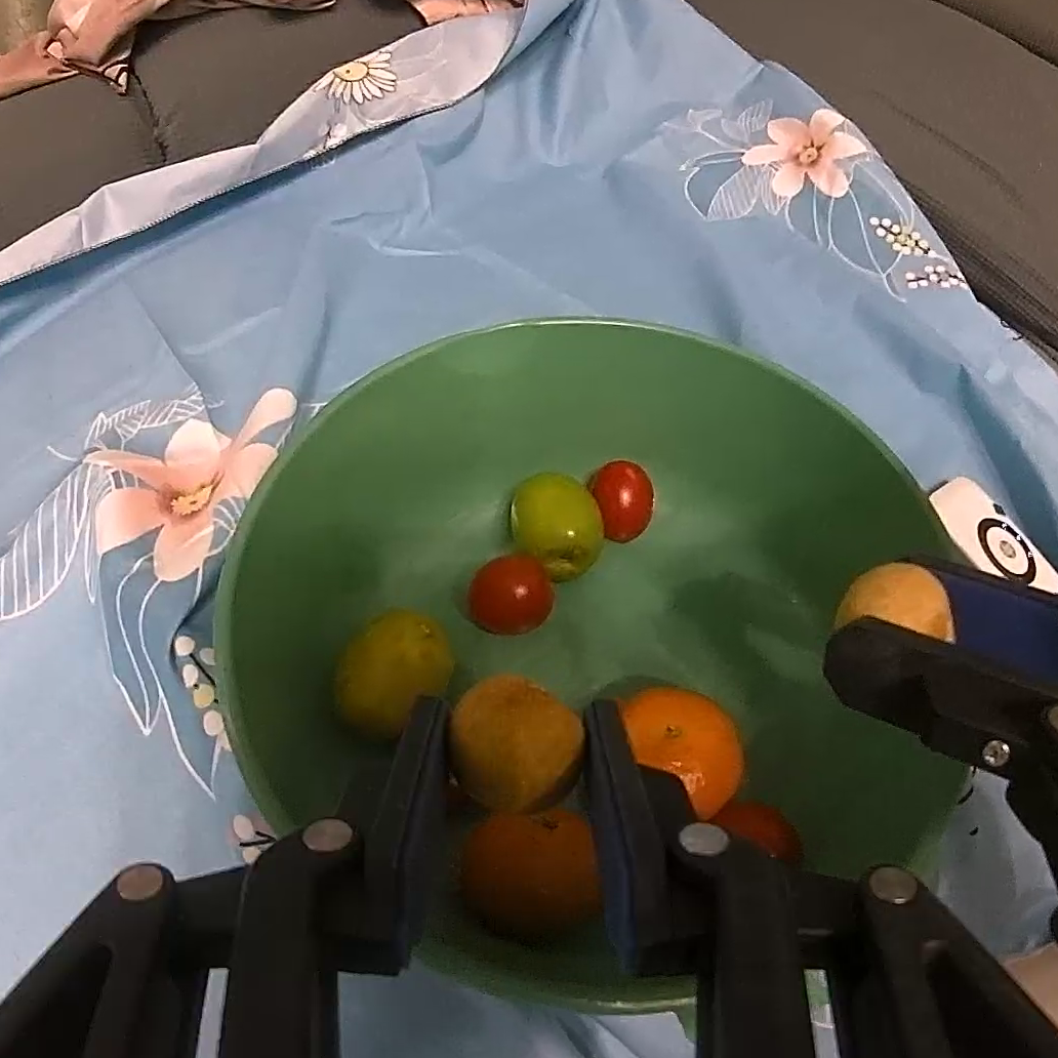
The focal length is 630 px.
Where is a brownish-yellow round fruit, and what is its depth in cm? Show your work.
Pixel: (515, 755)
Edge pixels: (450, 744), (583, 744)
Apparent size = 583 - 450 = 133 px
Actual size ≈ 2.3 cm
Distance = focal length * actual size / apparent size = 630 * 2.3 / 133 = 10.9 cm
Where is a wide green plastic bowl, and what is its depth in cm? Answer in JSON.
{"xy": [420, 404], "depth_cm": 20.2}
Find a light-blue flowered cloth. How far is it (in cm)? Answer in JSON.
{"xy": [10, 711], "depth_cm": 18.8}
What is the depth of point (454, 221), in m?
0.40
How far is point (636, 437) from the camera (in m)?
0.23
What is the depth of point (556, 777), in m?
0.10
